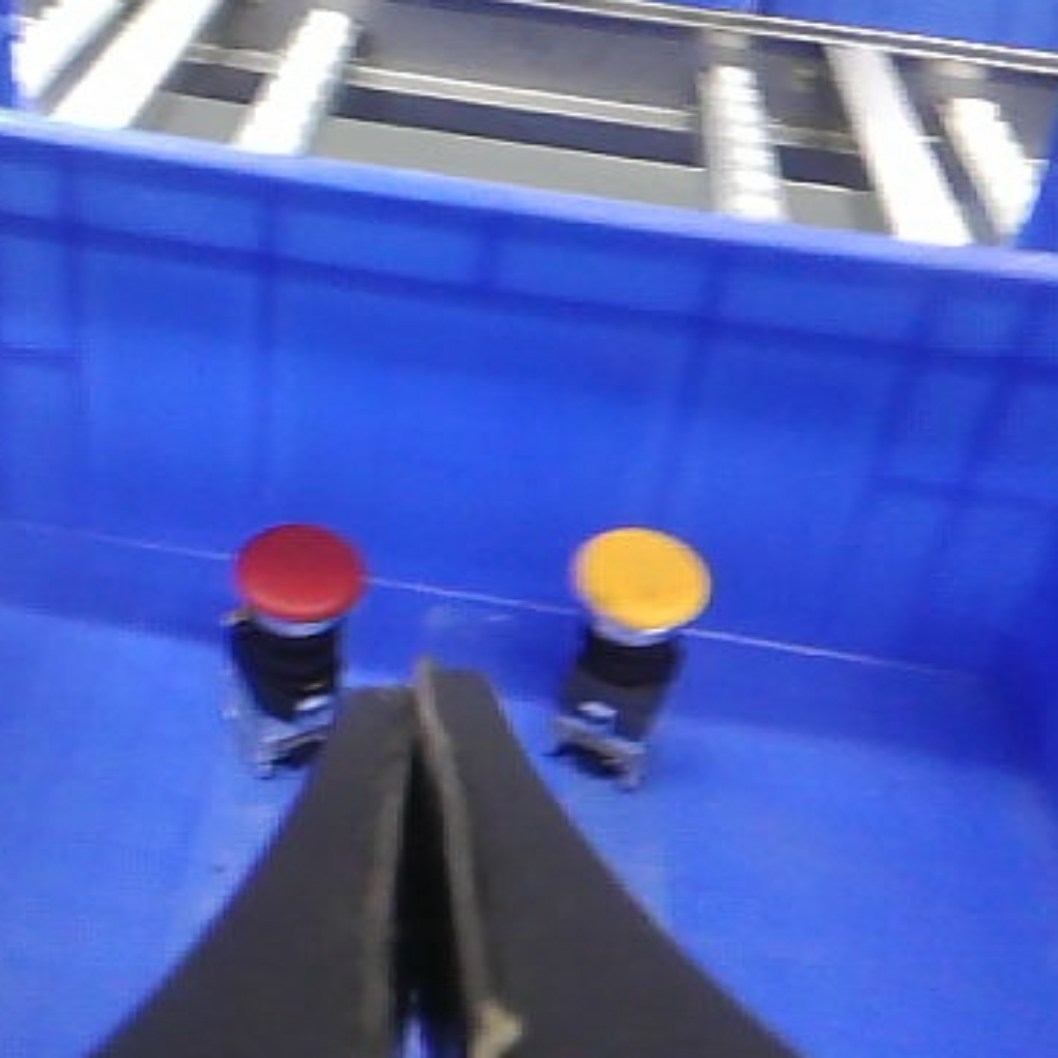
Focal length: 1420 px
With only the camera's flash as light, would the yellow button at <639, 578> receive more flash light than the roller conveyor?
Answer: Yes
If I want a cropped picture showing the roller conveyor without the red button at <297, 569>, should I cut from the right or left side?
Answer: Left
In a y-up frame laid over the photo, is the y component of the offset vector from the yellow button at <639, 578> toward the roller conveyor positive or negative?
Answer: Positive
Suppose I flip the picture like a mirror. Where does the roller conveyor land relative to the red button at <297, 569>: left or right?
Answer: Left
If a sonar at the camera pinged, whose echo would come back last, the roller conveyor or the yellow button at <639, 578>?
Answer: The roller conveyor
